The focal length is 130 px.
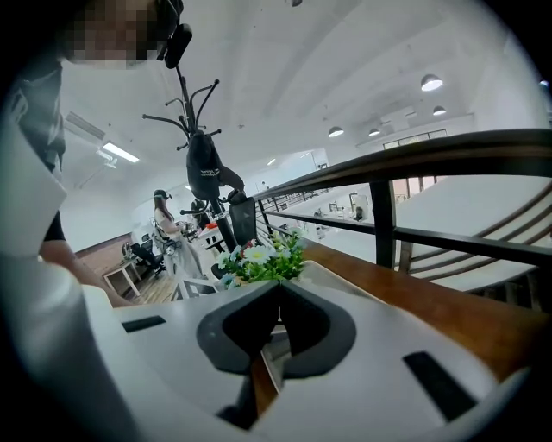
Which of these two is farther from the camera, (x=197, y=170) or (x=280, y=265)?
(x=197, y=170)

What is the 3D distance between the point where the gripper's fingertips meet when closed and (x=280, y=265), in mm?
116

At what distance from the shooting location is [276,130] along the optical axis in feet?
11.643

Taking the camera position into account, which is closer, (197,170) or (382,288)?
(382,288)

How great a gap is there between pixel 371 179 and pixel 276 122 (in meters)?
4.120

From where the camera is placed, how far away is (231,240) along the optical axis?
1.810ft

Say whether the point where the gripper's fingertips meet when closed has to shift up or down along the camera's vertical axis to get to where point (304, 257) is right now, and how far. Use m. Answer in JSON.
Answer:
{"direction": "down", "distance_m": 0.091}

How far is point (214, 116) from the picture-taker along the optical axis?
2.645 metres

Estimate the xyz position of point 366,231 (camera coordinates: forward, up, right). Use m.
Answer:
(0.399, -0.048, 0.297)

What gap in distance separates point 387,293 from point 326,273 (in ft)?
0.504

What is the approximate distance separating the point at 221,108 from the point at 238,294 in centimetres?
397.7

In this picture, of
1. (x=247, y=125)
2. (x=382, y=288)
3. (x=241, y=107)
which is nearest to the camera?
(x=382, y=288)

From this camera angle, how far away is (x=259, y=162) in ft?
13.122

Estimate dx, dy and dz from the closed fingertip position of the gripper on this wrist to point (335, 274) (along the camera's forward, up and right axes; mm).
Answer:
(194, -89, 145)

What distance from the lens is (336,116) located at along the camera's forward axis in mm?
3688

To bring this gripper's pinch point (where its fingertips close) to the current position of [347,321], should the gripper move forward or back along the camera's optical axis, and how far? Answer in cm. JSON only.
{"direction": "back", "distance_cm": 5.6}

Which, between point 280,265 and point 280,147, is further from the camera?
point 280,147

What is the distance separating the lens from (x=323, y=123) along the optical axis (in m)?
3.782

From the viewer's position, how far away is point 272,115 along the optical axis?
3.206 meters

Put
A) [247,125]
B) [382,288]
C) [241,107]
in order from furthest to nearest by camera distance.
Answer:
[247,125] → [241,107] → [382,288]

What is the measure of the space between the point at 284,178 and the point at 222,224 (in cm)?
418.2

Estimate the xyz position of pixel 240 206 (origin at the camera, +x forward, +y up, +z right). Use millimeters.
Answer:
(1416, 123, -449)

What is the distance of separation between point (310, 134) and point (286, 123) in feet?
3.121

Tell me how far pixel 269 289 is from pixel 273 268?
0.133m

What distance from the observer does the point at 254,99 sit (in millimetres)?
2672

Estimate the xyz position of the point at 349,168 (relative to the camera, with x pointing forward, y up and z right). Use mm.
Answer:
(359, 150, 212)

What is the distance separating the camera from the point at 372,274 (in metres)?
0.269
